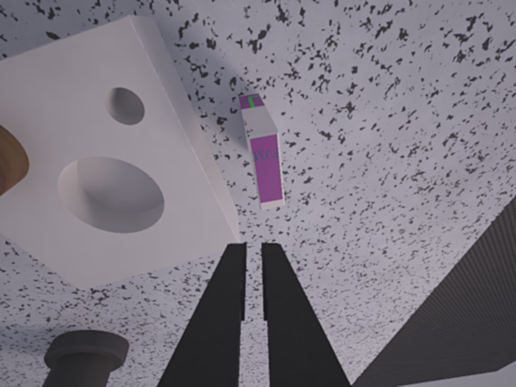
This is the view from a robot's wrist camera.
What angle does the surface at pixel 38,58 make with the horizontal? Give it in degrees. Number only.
0
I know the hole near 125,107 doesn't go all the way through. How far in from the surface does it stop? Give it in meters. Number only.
0.015
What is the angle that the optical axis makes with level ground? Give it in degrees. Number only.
53
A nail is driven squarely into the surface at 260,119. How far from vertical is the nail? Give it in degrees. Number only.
90
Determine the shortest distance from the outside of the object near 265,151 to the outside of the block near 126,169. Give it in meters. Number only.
0.025
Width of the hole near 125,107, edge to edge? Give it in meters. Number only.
0.017
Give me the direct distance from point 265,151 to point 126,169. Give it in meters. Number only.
0.098
